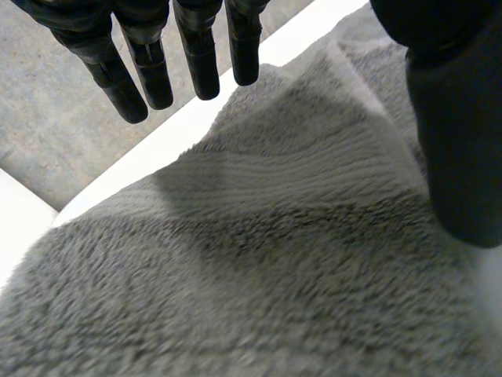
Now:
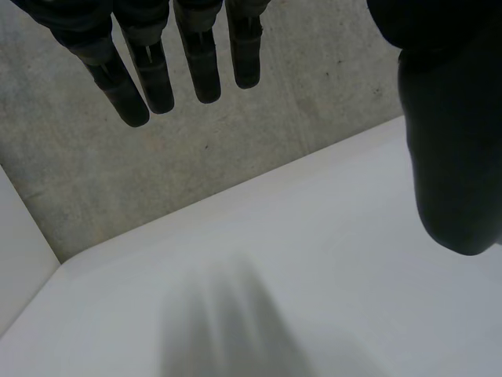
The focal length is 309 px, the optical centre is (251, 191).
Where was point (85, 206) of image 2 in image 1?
[59, 153]
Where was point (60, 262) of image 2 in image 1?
[58, 211]
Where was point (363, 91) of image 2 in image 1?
out of view
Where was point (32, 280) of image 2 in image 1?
[34, 231]
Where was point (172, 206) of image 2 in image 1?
[144, 130]
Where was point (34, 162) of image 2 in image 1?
out of view
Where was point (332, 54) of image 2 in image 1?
out of view
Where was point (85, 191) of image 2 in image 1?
[52, 138]
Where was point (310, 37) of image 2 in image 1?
out of view
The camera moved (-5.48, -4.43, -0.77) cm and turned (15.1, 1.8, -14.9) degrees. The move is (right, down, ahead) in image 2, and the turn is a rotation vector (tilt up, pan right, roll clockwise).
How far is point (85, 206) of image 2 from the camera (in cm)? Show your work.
In image 1: (59, 153)
Lens distortion: small
With the camera's turn undone = (59, 153) rotated by (-15.1, -1.8, 14.9) degrees = (55, 184)
Disparity in x = 55 - 85 = -30 px
Pixels from centre = 55 - 251 = -196 px
Depth = (focal length · move right - pixels from centre · move ahead) / disparity = (309 · (-5.48) - (-196) · (-0.77)) / (-30) = (-1693.32 - 150.92) / (-30) = -1844.24 / (-30) = 61.5 cm
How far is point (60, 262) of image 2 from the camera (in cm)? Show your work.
In image 1: (58, 211)
Lens distortion: small
With the camera's turn undone = (58, 211) rotated by (-15.1, -1.8, 14.9) degrees = (29, 241)
Disparity in x = 29 - 60 = -31 px
Pixels from centre = 29 - 251 = -222 px
Depth = (focal length · move right - pixels from centre · move ahead) / disparity = (309 · (-5.48) - (-222) · (-0.77)) / (-31) = (-1693.32 - 170.94) / (-31) = -1864.26 / (-31) = 60.1 cm
